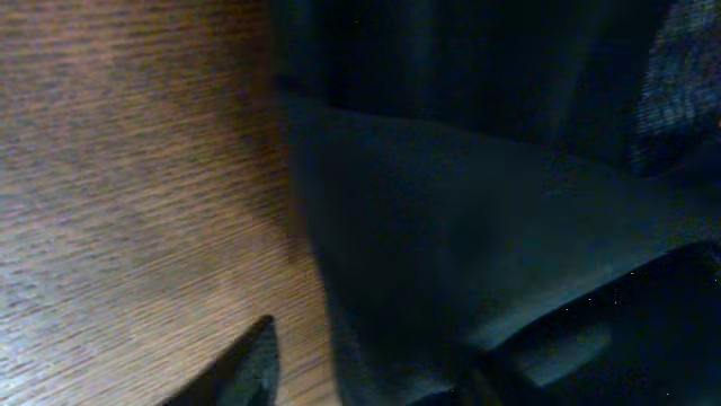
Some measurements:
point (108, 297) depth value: 8.7 centimeters
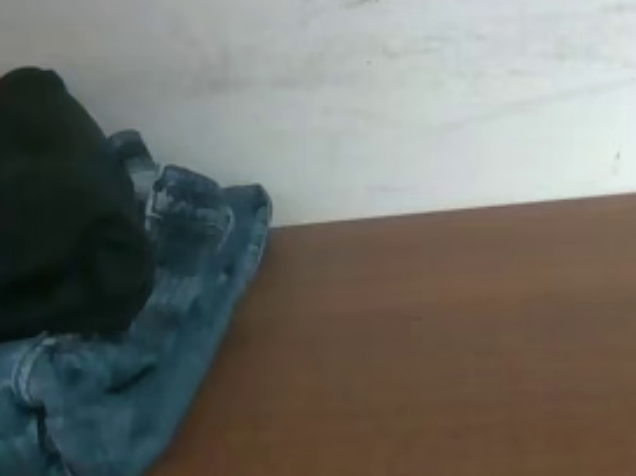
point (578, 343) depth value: 41.7 centimeters
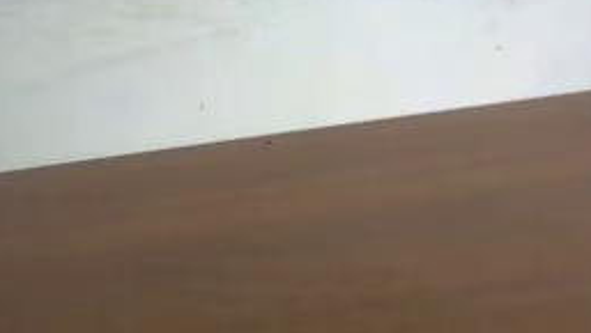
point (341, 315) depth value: 43.0 centimeters
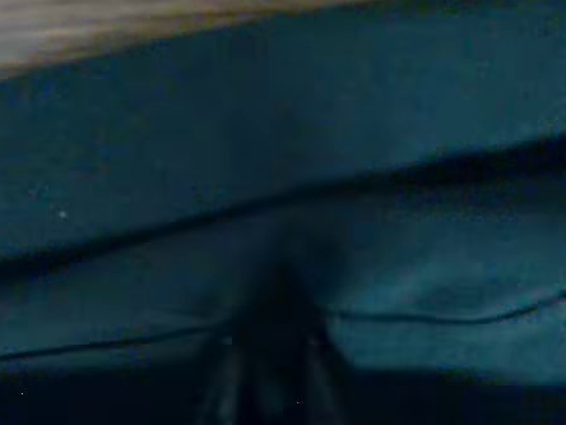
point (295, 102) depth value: 8.0 centimeters
